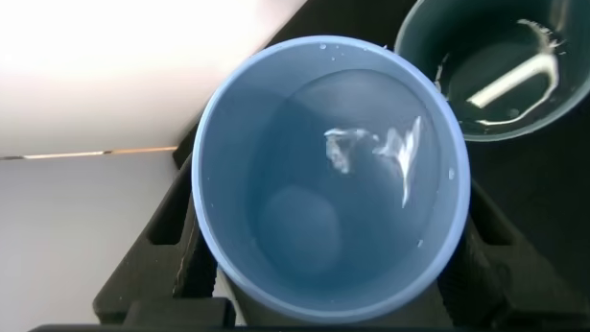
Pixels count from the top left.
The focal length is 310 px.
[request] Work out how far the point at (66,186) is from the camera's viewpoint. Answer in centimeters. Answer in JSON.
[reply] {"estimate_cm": 32.1}
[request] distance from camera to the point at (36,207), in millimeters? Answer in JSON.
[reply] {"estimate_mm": 294}
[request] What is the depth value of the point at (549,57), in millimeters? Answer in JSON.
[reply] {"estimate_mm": 185}
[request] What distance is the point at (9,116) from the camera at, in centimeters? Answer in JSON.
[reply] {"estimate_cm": 25.8}
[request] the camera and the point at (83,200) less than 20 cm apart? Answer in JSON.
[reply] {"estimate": false}
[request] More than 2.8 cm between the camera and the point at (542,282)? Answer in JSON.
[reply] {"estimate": true}
